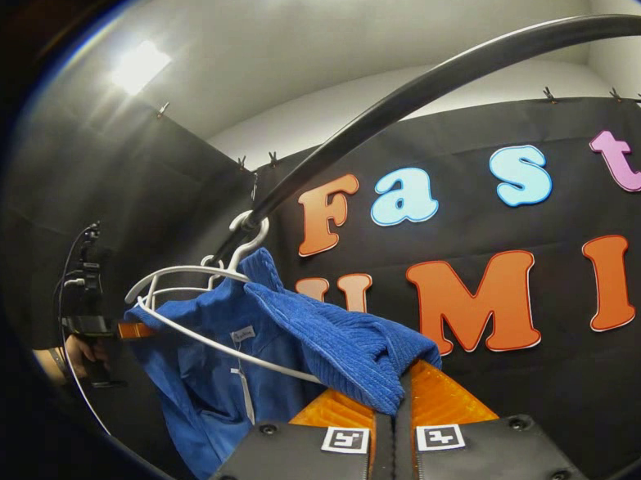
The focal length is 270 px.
Question: How far is the surface at (287,128) beyond the surface at (391,292) as seen from the camera, in m? A rough figure will do. Just the number.
Answer: 1.09

Question: Give the depth of the surface at (478,116) relative to the camera. In m, please. A rough figure will do. Just the number.
Answer: 0.80

Question: Say whether the surface at (554,201) is located less than 0.35 m from the camera that shot this.
Answer: no

Question: For this photo, is the surface at (511,83) or the surface at (521,133) closer to the camera?
Answer: surface at (521,133)

Question: Checking: how far is the surface at (307,241) from my camera right now, in m? A rough figure will do. Just the number.
Answer: 1.06

Question: Can you measure the surface at (391,292) to the surface at (554,201), in m? A rough figure will do. Just the number.
Answer: 0.61

